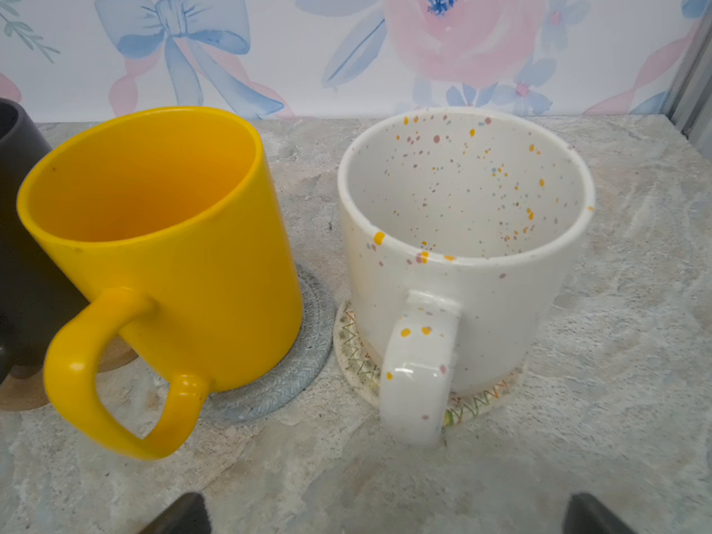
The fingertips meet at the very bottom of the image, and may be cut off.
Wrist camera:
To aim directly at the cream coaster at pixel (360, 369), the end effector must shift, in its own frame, down.
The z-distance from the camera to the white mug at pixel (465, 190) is 18 cm.
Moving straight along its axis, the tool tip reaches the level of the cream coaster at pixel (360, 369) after 10 cm.
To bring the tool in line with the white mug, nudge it right.
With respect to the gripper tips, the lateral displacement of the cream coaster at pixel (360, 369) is 1 cm left.
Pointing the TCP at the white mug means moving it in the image up.
